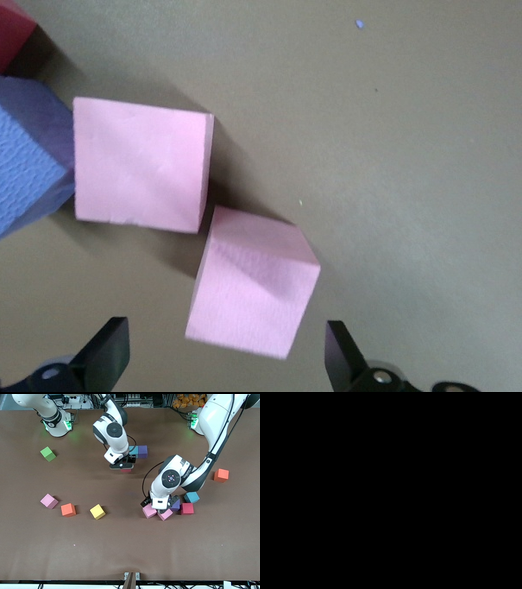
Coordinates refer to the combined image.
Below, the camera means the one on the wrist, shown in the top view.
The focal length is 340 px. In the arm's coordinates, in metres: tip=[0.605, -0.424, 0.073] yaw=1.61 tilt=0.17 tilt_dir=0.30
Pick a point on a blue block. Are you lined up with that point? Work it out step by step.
Blue block: at (13, 155)
Where the gripper would land: (228, 319)
Offset right in the picture: about -0.099 m
Offset up in the picture: about 0.089 m
Picture right, in the arm's axes = (cos(yaw), sin(yaw)) = (cos(1.61), sin(1.61)) = (-0.039, 0.999)
Picture up, in the arm's axes = (-sin(yaw), cos(yaw)) = (-0.999, -0.039)
Move = offset right * picture right + offset up * picture up = -0.099 * (-0.039, 0.999) + 0.089 * (-0.999, -0.039) = (-0.085, -0.102) m
New position = tip + move = (0.605, -0.424) + (-0.085, -0.102) = (0.520, -0.526) m
Length of the move = sqrt((-0.085)^2 + (-0.102)^2) = 0.133 m
Lined up (within 0.02 m)? 0.133 >= 0.02, so no
